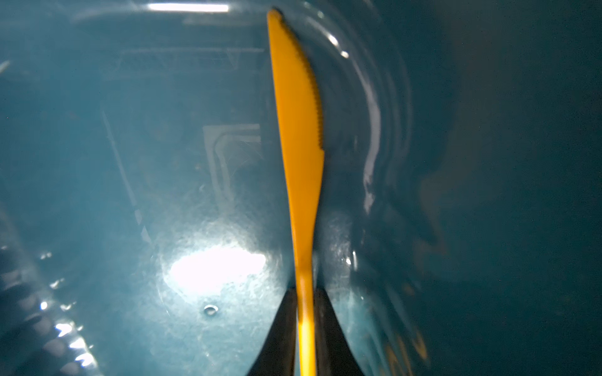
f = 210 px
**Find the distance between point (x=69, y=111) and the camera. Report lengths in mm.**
64

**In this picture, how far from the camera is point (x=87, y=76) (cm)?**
6.1

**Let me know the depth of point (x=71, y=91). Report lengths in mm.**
62

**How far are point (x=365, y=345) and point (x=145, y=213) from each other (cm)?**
10.6

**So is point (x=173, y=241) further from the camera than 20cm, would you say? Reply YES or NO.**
NO

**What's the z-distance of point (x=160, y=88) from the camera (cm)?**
6.3

